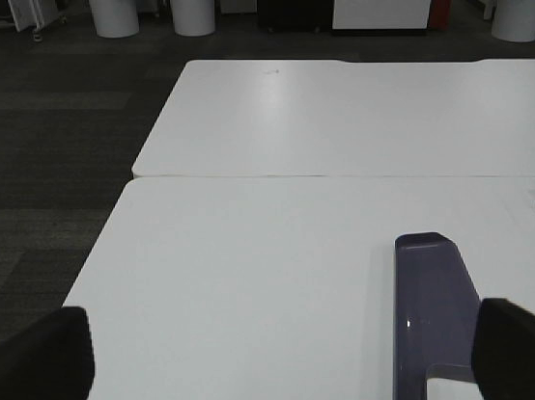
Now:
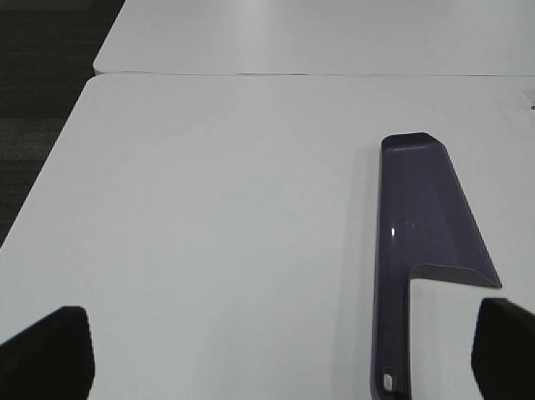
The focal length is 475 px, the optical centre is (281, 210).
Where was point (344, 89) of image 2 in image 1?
[359, 190]
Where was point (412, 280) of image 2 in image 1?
[429, 380]
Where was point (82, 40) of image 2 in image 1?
[116, 137]
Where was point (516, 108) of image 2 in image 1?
[522, 208]
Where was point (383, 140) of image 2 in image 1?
[397, 239]
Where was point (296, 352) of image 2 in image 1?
out of view
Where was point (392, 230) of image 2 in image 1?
[408, 327]
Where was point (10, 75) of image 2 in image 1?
[48, 169]
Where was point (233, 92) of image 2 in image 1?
[257, 193]
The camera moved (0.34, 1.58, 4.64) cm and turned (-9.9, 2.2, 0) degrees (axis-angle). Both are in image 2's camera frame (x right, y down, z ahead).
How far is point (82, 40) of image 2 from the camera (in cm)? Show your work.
In image 1: (116, 137)
Lens distortion: small
Corrected for the turn = (116, 137) rotated by (9.9, -2.2, 0) degrees = (88, 48)
Shift in y = 48 - 40 = 8 px, too small to triangulate
Estimated depth ≈ 220.6 cm
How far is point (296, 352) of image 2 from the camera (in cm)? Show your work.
In image 1: out of view, so can't triangulate
Estimated depth ≈ 43.1 cm
